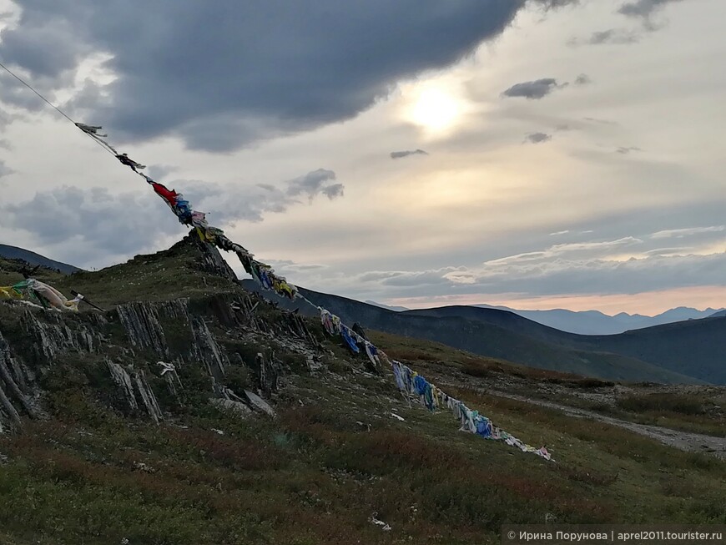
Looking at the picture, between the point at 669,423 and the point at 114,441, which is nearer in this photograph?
the point at 114,441

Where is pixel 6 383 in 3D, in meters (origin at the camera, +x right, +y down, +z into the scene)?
(-10.55, 3.28, 17.00)

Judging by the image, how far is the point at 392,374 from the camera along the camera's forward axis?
116 feet

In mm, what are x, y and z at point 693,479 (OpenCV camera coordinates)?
(15233, 9552, 26531)

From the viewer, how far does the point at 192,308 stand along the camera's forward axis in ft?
95.9

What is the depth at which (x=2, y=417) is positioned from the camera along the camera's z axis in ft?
51.0

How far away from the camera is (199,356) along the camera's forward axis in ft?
80.9

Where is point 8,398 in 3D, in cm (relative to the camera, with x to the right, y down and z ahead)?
(-1034, 368, 1678)

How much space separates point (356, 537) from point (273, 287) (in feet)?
48.5

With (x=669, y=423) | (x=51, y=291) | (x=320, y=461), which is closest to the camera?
(x=320, y=461)

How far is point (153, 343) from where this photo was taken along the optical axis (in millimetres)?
23844

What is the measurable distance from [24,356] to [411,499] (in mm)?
13270

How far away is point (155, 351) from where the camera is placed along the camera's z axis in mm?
23547

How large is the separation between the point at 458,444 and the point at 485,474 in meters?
4.20

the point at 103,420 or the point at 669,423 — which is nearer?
the point at 103,420

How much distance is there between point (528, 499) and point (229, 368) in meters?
13.6

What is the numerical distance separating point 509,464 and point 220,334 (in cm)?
1473

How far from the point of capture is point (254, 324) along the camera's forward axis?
32000 millimetres

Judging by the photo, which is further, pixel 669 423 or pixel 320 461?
pixel 669 423

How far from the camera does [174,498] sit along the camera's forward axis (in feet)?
43.9

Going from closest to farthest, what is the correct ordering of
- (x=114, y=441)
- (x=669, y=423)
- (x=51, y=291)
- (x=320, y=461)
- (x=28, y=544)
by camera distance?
(x=28, y=544) → (x=114, y=441) → (x=320, y=461) → (x=51, y=291) → (x=669, y=423)

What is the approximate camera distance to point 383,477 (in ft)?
62.1

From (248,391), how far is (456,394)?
21.0m
